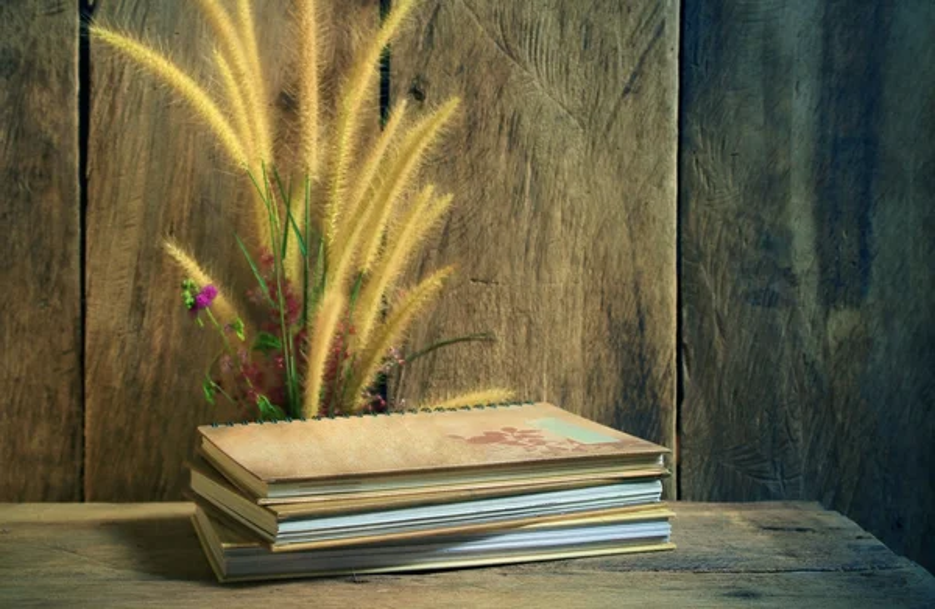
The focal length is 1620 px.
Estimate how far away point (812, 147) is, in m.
0.935
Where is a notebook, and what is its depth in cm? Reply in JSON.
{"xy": [432, 553], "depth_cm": 74.6}
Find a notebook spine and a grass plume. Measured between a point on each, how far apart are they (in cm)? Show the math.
Notebook spine: pixel (376, 415), depth ≈ 82.7 cm
Grass plume: pixel (399, 179), depth ≈ 83.1 cm
Difference in the image plane ≈ 12.1 cm
Depth difference = 83.1 − 82.7 = 0.4 cm
Straight-line distance = √(difference in the image plane² + depth difference²) = √(12.1² + 0.4²) = 12.1 cm
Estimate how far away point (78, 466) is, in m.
0.899
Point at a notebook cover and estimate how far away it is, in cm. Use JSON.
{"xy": [423, 444], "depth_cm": 76.7}
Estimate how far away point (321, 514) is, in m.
0.716
